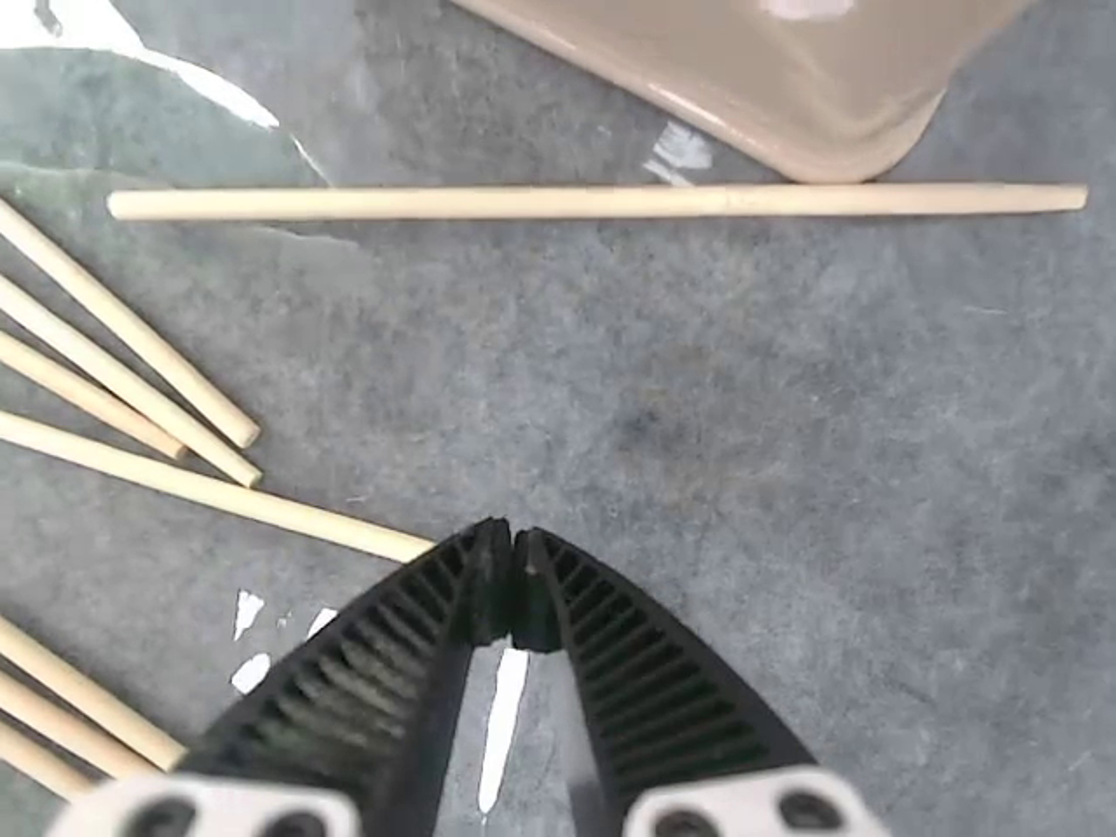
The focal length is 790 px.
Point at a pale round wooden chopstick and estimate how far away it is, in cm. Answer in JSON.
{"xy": [785, 199], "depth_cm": 15.6}
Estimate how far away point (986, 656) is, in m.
0.155
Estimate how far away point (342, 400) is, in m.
0.167
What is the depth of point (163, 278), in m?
0.171
